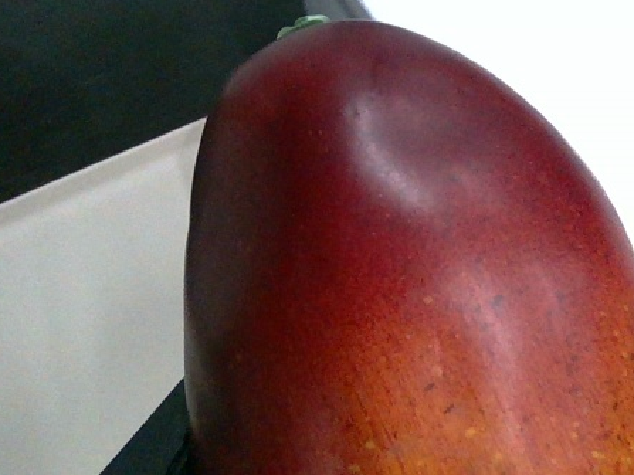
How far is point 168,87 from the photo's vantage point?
0.361 m

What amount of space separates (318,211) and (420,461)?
0.029m

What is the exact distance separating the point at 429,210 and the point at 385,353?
1.7cm

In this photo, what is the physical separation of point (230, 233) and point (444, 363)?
0.031 m

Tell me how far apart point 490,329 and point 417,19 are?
7.23 inches

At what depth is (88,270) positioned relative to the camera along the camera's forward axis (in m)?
0.297

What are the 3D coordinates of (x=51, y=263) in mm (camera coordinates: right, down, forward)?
(-137, 13, 304)

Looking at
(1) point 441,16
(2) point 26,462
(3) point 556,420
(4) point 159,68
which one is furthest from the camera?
(4) point 159,68

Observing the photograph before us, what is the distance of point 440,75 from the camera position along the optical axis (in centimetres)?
7.2

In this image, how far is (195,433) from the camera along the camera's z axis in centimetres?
7.2

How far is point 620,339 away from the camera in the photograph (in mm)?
62

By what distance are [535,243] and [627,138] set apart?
0.135 meters

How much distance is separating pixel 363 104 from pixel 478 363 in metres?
0.033

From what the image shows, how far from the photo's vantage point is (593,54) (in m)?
0.192

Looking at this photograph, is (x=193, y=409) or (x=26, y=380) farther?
(x=26, y=380)

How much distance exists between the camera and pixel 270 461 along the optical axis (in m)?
0.063

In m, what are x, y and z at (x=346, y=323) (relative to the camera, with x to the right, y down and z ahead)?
(0.003, 0.009, 0.062)

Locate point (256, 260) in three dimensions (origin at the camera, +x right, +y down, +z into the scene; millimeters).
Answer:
(-7, 3, 69)

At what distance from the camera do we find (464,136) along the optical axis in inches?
2.67

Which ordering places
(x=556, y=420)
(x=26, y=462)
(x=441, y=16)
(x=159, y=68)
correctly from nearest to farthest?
(x=556, y=420), (x=441, y=16), (x=26, y=462), (x=159, y=68)

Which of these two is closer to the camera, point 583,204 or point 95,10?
point 583,204

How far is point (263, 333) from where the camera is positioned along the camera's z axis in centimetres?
6.6

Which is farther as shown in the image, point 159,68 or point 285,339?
point 159,68
